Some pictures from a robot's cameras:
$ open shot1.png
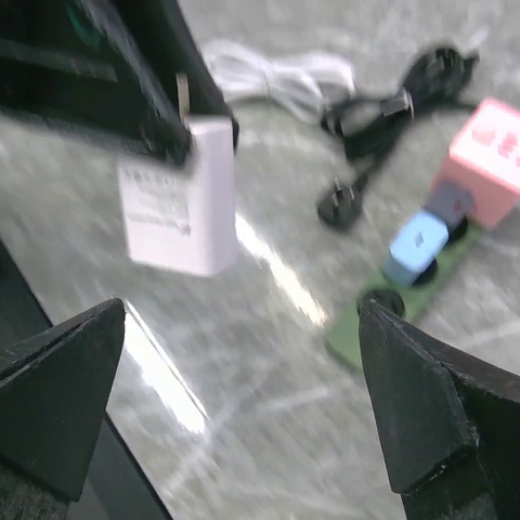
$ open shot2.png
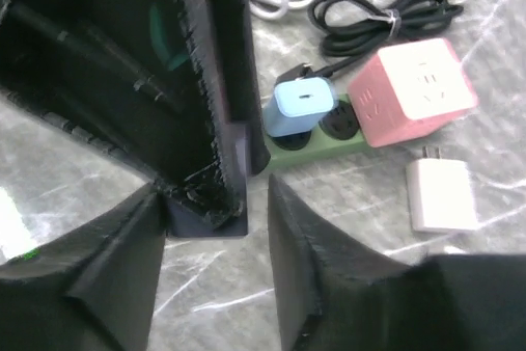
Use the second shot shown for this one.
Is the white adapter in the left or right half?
right

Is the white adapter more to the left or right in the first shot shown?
left

